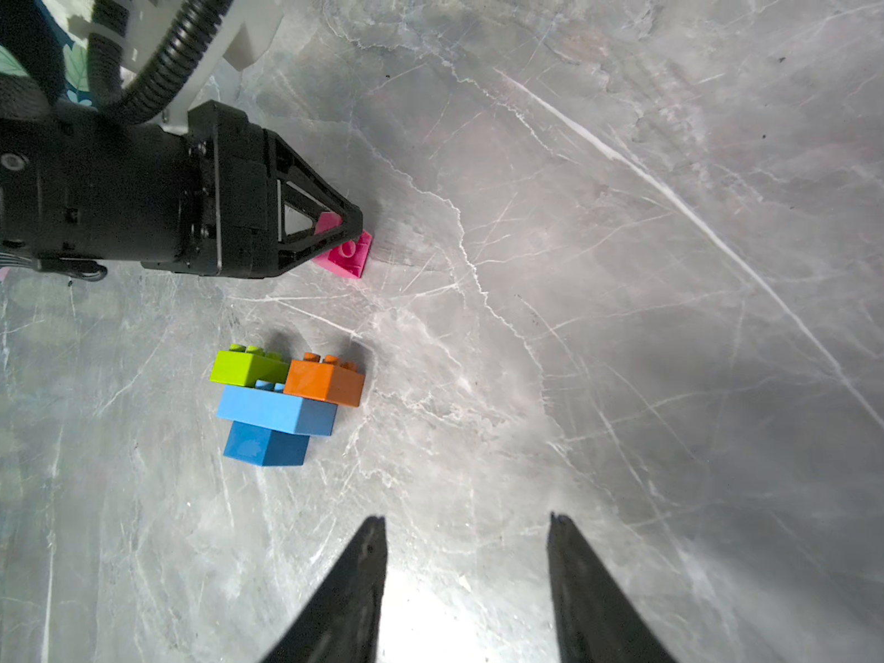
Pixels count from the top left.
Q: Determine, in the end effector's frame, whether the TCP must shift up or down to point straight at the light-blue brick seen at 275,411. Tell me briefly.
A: You'd move down.
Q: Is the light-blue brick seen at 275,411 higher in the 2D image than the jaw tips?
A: Yes.
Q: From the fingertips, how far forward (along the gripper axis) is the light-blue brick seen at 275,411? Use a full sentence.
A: The gripper's remaining advance to be level with the light-blue brick seen at 275,411 is 10.7 cm.
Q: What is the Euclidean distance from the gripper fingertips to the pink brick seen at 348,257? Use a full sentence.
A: The distance from the fingertips to the pink brick seen at 348,257 is 20.0 cm.
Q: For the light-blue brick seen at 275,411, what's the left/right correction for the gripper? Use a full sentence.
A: Relative to the jaws, the side-to-side position of the light-blue brick seen at 275,411 is 10.6 cm left.
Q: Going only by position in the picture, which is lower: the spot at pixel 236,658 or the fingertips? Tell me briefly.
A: In the picture, the spot at pixel 236,658 appears lower than the fingertips.
